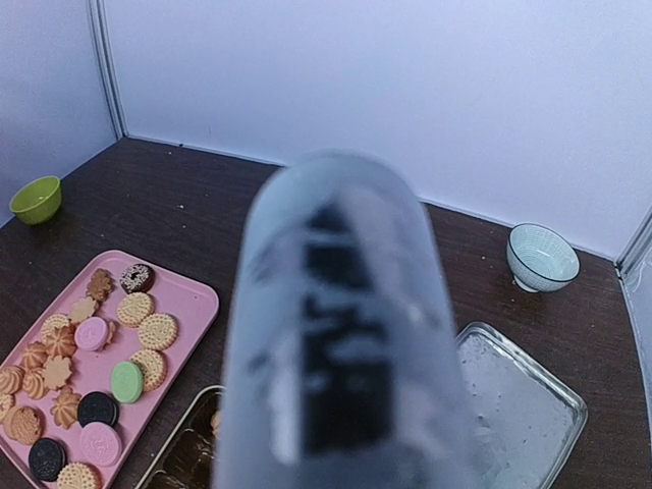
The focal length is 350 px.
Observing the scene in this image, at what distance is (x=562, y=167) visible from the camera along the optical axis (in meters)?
0.46

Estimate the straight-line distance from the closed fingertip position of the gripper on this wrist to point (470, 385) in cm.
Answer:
29.0

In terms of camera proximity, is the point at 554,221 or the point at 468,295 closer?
the point at 468,295

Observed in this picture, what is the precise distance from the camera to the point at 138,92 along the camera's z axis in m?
0.67

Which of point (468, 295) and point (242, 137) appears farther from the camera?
point (242, 137)

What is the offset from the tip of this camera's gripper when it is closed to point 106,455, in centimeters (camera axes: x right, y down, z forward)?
(-21.0, 14.4, 13.8)

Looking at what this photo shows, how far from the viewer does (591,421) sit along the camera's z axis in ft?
0.91

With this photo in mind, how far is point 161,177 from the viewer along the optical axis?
0.60 metres

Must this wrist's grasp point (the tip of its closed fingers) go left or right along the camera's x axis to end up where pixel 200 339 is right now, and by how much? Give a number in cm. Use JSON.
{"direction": "left", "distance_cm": 14.3}

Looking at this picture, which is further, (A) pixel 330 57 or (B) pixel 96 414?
(A) pixel 330 57

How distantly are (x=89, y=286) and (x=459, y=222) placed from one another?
0.56 metres

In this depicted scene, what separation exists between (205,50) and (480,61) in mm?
484

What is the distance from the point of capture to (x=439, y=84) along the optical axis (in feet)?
1.52

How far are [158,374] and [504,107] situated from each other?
568mm

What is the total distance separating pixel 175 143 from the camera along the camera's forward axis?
715 mm

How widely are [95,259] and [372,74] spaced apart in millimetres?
496

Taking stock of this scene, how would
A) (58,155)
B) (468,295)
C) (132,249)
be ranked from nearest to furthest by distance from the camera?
(468,295) < (132,249) < (58,155)

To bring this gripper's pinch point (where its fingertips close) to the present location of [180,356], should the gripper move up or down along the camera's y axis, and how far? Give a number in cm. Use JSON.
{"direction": "down", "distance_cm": 6.7}

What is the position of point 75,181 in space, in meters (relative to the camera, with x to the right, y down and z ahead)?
(-0.537, -0.126, 0.583)

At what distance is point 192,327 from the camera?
36.1 centimetres

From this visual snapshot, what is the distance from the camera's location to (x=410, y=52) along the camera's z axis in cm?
45.1

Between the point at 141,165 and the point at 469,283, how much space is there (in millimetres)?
645

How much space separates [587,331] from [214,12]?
78.6 centimetres

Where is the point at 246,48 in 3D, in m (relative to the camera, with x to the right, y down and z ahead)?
(-0.150, -0.341, 0.531)

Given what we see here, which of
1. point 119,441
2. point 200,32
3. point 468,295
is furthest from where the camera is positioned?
point 200,32

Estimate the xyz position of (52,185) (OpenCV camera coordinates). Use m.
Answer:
(-0.533, -0.107, 0.506)

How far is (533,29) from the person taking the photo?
1.178ft
